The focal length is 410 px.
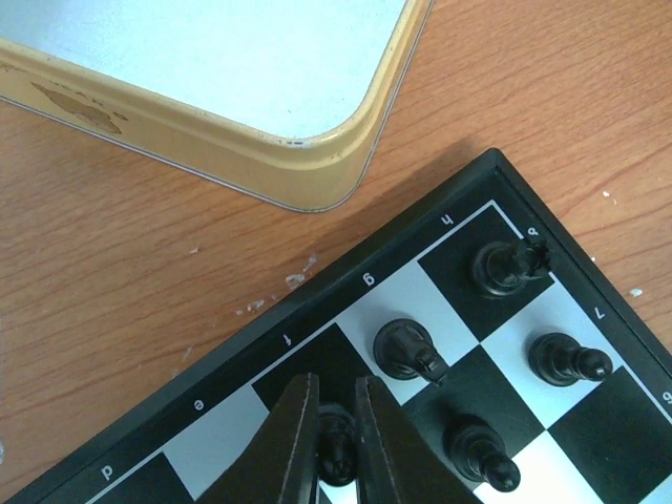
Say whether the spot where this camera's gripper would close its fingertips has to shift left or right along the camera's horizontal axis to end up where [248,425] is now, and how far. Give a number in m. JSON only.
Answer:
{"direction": "left", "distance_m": 0.026}

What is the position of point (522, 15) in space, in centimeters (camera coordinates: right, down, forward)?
(7.6, -9.5, 16.2)

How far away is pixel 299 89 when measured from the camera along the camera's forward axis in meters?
0.153

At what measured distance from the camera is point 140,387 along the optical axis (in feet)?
0.453

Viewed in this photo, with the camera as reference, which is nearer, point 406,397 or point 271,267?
point 406,397

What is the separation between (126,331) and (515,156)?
15.4cm

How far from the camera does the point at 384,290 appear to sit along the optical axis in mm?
127

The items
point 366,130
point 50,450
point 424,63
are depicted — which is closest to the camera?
point 366,130

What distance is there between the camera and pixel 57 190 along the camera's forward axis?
0.490 feet

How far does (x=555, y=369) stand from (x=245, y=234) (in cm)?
10.8

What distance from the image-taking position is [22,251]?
146 mm

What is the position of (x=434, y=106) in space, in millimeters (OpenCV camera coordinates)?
(39, -56, 156)

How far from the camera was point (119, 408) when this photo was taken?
13.7cm

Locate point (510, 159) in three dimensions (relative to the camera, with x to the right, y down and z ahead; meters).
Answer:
(0.067, -0.035, 0.153)

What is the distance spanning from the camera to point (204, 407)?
0.398 ft

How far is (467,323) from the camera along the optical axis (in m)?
0.126

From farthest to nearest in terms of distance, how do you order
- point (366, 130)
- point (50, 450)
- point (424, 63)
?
point (424, 63)
point (50, 450)
point (366, 130)

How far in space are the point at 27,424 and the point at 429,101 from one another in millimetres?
182

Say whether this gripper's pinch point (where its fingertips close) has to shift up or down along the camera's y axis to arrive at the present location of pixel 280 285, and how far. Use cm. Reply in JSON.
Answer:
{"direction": "up", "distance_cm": 2.4}

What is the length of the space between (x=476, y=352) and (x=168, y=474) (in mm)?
98

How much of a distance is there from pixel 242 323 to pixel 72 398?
62 millimetres

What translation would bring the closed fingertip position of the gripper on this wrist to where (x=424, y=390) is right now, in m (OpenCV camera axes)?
(0.026, 0.006, 0.028)

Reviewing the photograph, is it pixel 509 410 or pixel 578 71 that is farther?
pixel 578 71

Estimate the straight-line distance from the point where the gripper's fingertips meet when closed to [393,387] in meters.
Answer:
0.033

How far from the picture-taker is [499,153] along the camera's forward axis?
0.137 metres

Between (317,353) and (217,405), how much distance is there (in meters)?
0.033
